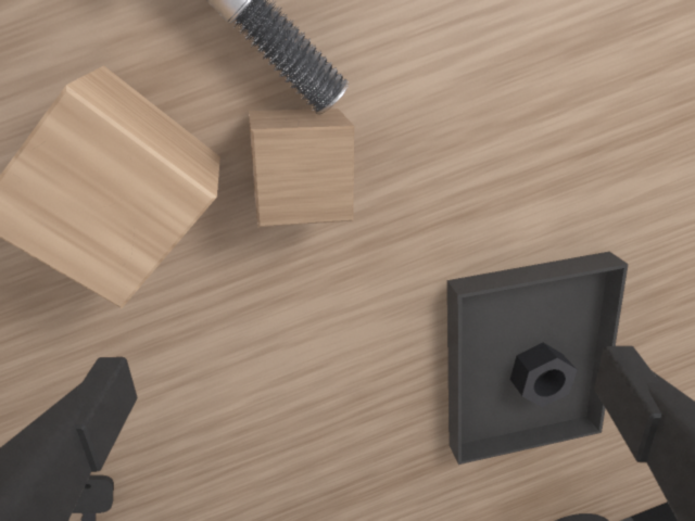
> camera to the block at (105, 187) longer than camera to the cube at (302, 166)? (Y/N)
N
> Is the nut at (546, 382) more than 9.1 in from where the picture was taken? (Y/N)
Y
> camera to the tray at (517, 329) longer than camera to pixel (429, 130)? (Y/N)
Y
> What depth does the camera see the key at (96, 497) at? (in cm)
Roughly 32.3 cm
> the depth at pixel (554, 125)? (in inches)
Roughly 10.9 in
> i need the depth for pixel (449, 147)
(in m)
Roughly 0.272 m
